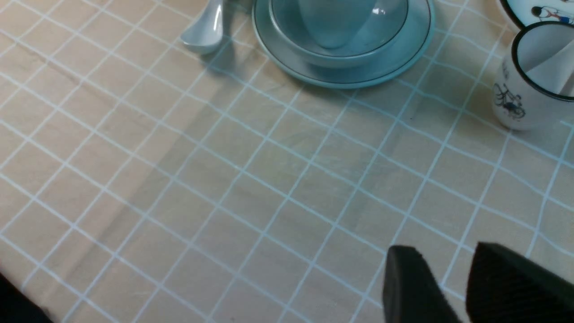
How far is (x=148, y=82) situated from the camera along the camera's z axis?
0.403 m

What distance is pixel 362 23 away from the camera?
1.194 feet

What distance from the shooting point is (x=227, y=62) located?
0.412 metres

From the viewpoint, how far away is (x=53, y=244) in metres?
0.339

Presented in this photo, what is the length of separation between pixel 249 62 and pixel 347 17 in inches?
4.45

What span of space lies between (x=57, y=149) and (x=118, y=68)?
0.099 m

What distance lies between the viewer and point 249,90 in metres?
0.398

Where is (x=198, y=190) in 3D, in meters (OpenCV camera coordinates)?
(-0.084, 0.019, 0.357)

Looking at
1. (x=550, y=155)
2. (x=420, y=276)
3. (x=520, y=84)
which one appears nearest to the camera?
(x=420, y=276)

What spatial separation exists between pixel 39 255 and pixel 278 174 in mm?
208

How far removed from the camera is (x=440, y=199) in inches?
13.86

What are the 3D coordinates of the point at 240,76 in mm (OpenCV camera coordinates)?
(-54, -92, 405)

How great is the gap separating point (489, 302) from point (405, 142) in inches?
11.18

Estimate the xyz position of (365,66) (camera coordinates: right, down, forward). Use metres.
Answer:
(0.067, -0.097, 0.384)

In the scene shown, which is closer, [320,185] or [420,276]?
[420,276]

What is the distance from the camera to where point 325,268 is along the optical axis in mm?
330

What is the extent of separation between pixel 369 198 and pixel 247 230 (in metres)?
0.109

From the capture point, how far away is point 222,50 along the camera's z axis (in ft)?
1.370

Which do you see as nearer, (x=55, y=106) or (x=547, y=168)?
(x=547, y=168)

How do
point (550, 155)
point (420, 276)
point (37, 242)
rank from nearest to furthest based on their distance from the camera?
1. point (420, 276)
2. point (37, 242)
3. point (550, 155)

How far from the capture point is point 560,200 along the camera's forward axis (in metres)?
0.351

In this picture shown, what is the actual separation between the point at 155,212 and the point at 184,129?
0.272 ft
